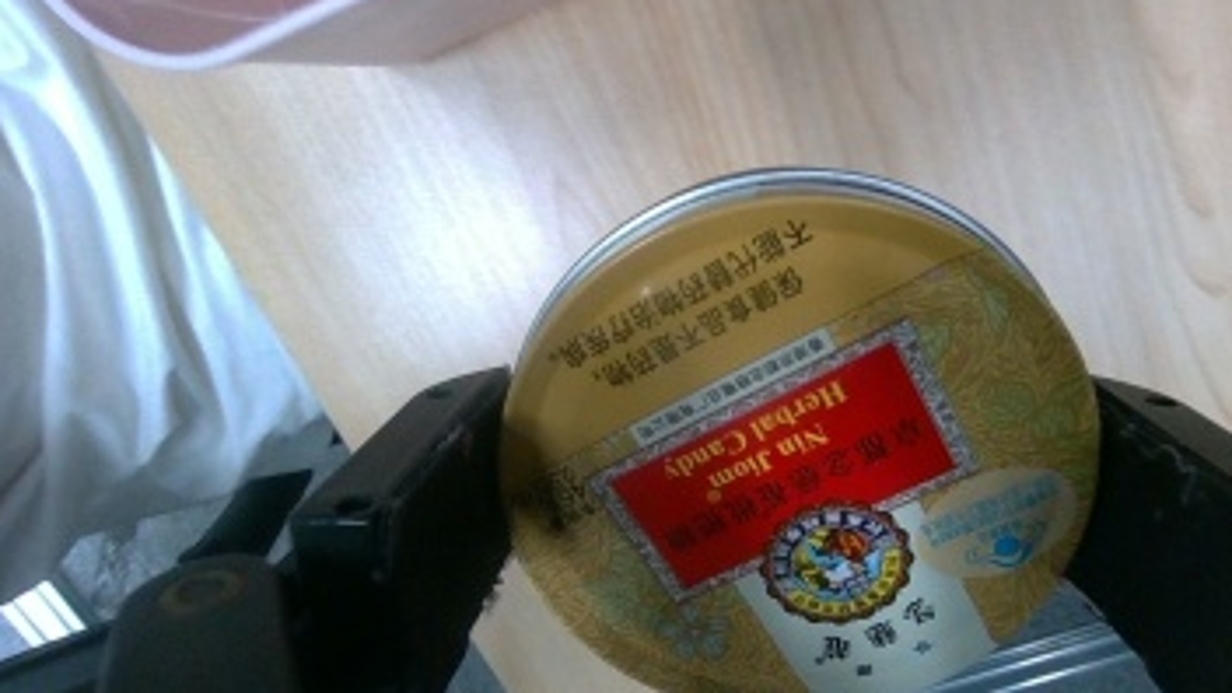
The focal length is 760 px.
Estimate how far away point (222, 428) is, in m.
0.349
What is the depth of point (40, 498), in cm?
32.2
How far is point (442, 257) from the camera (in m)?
0.285
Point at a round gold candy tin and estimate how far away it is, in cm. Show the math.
Location: (799, 411)
Endpoints: (505, 441), (1097, 441)
Size in pixels = 1097 - 505 = 592 px
Real size ≈ 6.7 cm
Depth = focal length × real size / size in pixels = 760 × 6.7 / 592 = 8.6 cm
